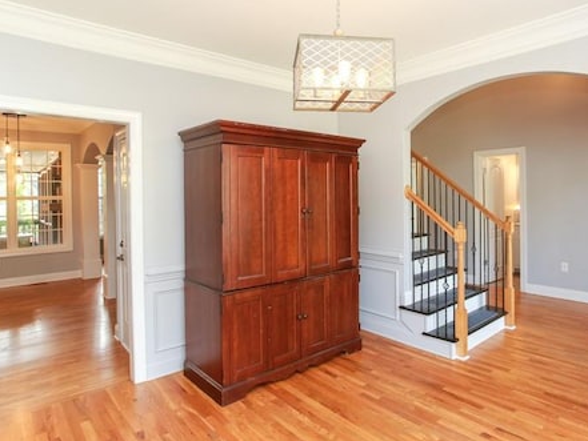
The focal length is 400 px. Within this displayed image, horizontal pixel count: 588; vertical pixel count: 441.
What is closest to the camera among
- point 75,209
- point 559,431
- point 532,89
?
point 559,431

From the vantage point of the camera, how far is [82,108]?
3066mm

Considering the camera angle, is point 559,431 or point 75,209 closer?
point 559,431

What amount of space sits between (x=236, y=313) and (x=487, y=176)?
496cm

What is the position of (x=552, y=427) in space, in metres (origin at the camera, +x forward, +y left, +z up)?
(2.54, -1.65, -1.31)

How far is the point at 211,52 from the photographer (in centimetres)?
358

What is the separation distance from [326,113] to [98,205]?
17.6ft

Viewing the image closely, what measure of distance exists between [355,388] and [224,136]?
7.14 feet

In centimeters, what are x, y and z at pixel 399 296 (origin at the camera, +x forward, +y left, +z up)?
(408, -108, -77)

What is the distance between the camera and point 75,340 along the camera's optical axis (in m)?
4.50

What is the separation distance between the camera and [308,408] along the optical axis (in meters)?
2.93

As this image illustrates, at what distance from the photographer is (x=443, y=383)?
3.19 meters

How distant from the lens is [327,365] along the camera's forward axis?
11.7 ft

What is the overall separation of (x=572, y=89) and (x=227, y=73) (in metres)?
4.51

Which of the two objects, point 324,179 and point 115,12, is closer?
point 115,12

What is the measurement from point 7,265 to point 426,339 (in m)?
7.04

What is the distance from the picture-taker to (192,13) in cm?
283

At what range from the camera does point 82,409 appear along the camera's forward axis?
3.06 meters

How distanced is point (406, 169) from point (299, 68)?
7.84ft

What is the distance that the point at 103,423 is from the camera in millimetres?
2872

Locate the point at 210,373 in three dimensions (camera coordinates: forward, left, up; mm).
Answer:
(3213, 637, -1171)

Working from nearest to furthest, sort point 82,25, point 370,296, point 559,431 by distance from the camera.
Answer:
1. point 559,431
2. point 82,25
3. point 370,296

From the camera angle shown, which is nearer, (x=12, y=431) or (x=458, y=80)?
(x=12, y=431)
